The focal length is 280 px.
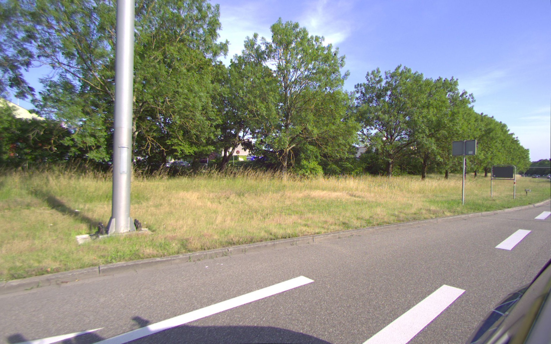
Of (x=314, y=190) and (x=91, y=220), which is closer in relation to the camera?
(x=91, y=220)

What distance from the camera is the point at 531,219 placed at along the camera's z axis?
29.9ft

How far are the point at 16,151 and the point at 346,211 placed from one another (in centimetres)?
2342

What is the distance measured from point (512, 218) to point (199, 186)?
453 inches

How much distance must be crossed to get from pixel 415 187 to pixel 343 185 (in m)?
6.36

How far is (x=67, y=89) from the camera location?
39.7 ft

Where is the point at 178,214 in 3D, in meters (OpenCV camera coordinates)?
(-2.72, 1.27, 8.25)

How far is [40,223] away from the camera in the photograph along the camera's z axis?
262 inches

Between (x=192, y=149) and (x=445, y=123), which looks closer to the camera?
(x=192, y=149)

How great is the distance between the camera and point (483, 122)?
39.2m

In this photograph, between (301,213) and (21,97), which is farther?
(21,97)

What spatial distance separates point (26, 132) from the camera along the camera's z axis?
784 inches

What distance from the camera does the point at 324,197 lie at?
1299cm

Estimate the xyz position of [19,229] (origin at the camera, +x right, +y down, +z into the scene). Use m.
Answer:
(-5.58, 1.29, 6.32)

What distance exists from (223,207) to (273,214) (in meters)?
1.85

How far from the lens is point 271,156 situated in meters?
25.2

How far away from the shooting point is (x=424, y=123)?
29580mm

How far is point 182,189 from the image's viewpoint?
1138 centimetres

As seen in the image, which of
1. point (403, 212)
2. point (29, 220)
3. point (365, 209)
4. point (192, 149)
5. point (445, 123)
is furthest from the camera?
point (445, 123)

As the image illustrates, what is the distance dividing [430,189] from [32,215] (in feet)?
68.6

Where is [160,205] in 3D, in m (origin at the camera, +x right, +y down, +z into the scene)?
(-3.48, 1.12, 8.91)

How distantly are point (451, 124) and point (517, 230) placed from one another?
20.8 m

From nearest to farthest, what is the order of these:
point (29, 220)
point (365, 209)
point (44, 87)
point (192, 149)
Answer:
point (29, 220)
point (365, 209)
point (44, 87)
point (192, 149)
